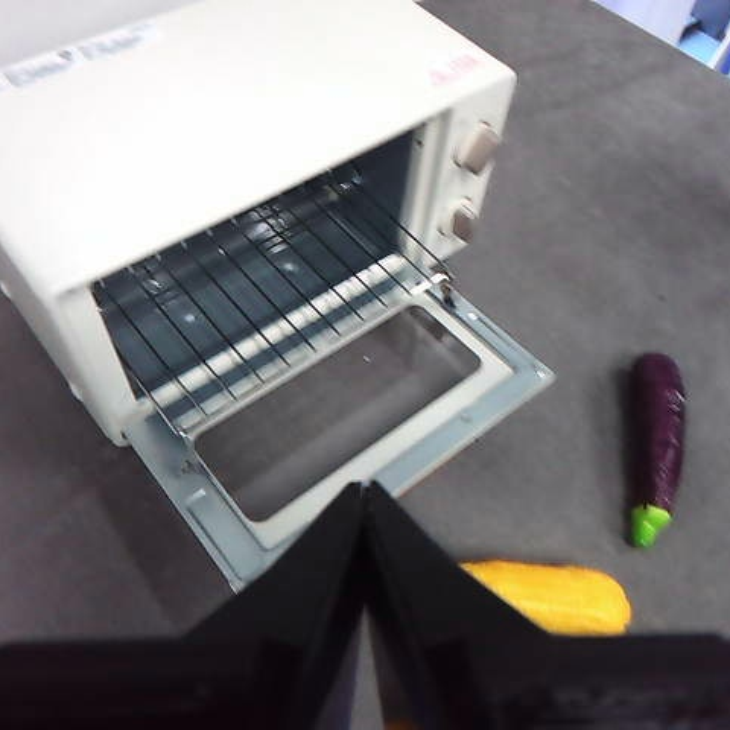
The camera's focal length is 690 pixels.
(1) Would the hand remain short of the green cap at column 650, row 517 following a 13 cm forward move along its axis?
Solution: Yes
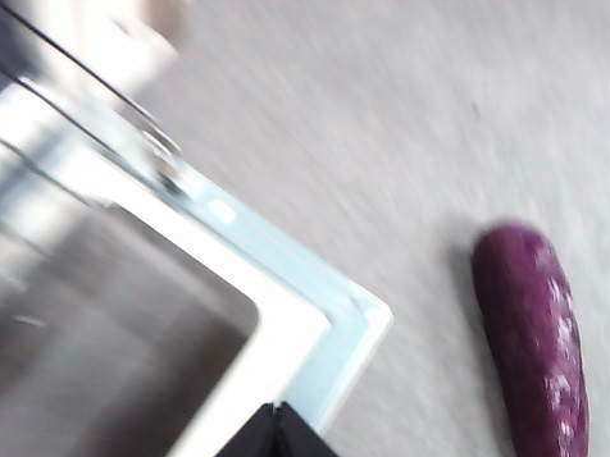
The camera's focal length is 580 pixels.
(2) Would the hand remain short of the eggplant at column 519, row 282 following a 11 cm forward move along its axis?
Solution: Yes
